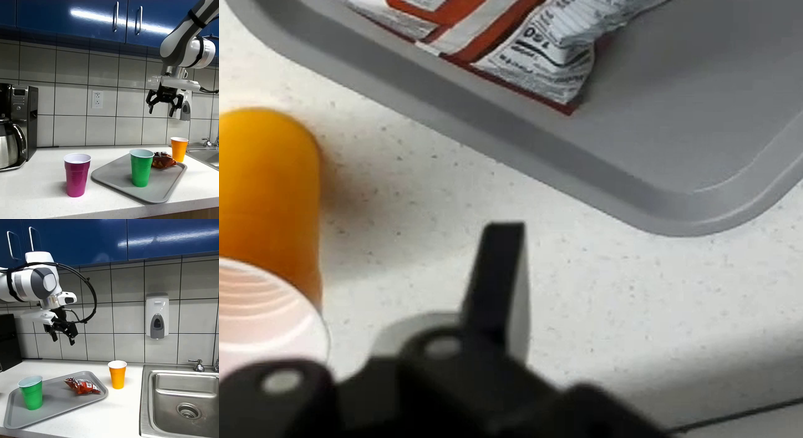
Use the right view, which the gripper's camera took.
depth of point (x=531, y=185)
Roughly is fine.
0.49m
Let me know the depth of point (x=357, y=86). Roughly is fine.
0.43m
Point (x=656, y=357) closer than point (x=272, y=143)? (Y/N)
N
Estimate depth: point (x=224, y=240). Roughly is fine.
0.35m
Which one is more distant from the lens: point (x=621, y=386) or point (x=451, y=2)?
Point (x=621, y=386)
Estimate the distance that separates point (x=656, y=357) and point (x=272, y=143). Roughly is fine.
0.29m
